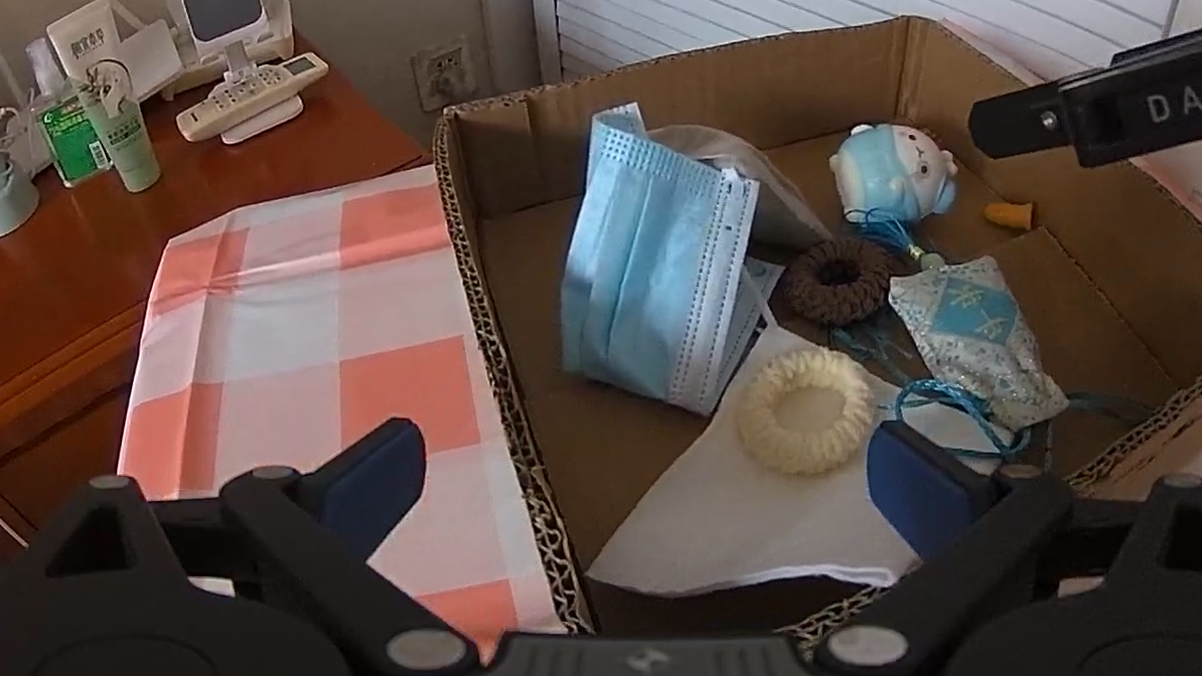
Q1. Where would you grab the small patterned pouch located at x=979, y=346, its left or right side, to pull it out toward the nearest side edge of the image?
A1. Right.

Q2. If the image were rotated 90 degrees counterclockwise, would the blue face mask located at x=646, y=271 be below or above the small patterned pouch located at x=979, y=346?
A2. Below.

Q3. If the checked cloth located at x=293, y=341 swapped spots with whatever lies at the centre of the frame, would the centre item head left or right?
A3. Left.

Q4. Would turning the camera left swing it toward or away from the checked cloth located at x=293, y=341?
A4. Toward.

